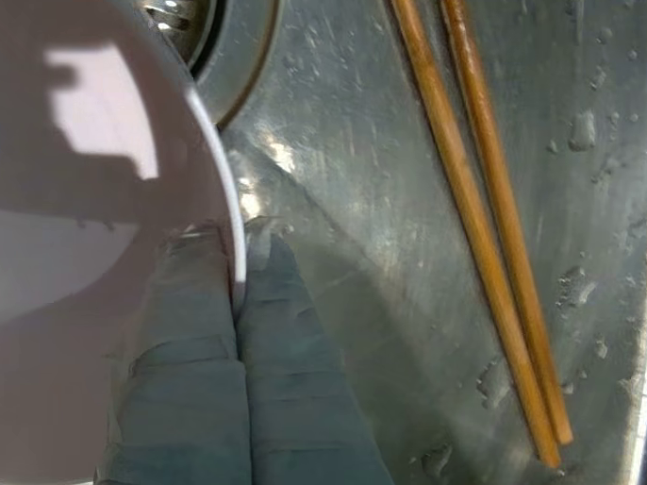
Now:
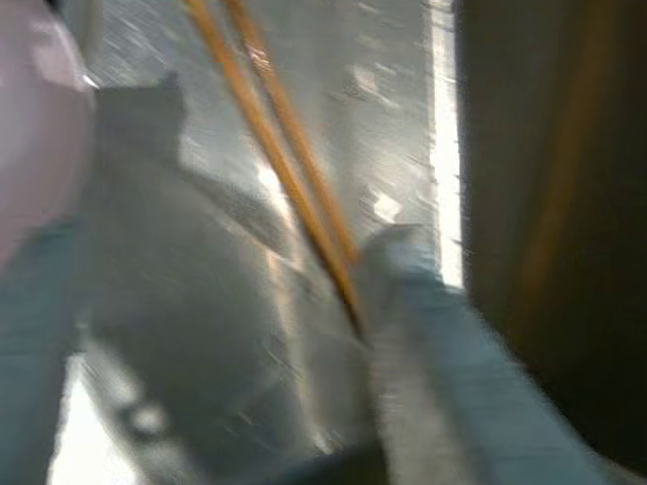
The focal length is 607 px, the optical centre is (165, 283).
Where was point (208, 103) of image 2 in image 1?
[403, 143]
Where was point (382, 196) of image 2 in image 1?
[589, 273]
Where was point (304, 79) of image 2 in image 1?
[523, 119]
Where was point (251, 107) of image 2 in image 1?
[454, 151]
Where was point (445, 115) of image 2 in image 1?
out of view
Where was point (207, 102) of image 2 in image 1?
[401, 142]
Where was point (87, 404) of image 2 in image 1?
out of view
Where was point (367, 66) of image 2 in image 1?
[600, 106]
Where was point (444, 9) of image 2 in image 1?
out of view
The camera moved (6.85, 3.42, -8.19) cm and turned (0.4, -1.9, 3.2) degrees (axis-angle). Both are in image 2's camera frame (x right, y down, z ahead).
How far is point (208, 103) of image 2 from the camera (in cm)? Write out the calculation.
In image 1: (403, 143)
Lens distortion: small
Without the rotation = (403, 143) rotated by (-0.4, 1.9, -3.2) degrees = (418, 132)
Disparity in x = 418 - 208 = 210 px
Pixels from centre = 418 - 165 = 253 px
Depth = (focal length · move right - pixels from centre · move ahead) / disparity = (607 · 6.85 - 253 · (-8.19)) / 210 = (4157.95 - (-2072.07)) / 210 = 6230.02 / 210 = 29.7 cm
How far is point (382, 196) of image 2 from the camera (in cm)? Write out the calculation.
In image 1: (589, 273)
Lens distortion: too large to triangulate
Depth ≈ 32.8 cm
